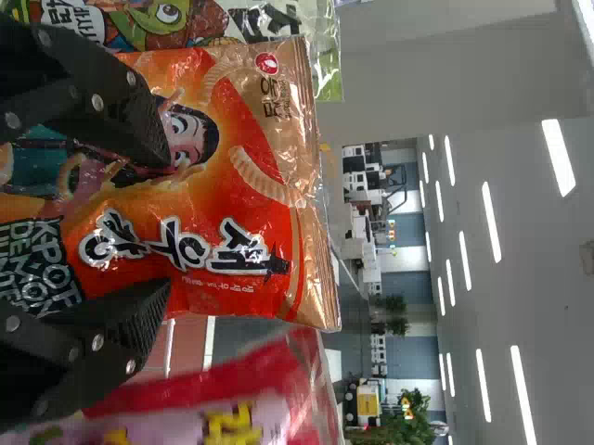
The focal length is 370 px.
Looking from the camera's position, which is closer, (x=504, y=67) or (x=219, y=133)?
(x=219, y=133)

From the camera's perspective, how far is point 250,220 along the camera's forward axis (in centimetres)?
15.2

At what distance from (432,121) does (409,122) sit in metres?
0.13

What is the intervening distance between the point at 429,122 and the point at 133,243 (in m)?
2.12

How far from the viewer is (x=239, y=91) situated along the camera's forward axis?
16.0 cm

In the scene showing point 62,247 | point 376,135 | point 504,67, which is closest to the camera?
point 62,247

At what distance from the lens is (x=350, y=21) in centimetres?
161.7

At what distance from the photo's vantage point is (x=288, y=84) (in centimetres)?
16.3

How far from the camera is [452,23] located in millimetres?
1564

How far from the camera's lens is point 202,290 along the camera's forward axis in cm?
15.8

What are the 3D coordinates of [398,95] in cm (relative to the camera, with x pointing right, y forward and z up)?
(50.3, 188.5, 64.6)

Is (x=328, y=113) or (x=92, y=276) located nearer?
(x=92, y=276)

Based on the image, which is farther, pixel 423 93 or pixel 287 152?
pixel 423 93

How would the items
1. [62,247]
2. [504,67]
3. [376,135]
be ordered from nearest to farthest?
[62,247]
[504,67]
[376,135]

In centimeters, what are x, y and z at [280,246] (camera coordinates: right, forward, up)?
(-0.9, 15.5, -1.1)

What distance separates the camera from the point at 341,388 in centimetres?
619.7

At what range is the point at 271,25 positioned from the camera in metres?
0.20

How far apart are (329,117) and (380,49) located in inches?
18.60

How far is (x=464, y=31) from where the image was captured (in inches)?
61.67

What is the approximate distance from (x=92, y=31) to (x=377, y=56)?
1.71 meters

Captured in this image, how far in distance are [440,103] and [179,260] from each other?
2.03m

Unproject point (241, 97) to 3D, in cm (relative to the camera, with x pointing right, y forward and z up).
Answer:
(-2.6, 15.9, 5.4)

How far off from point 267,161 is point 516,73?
198.9 centimetres
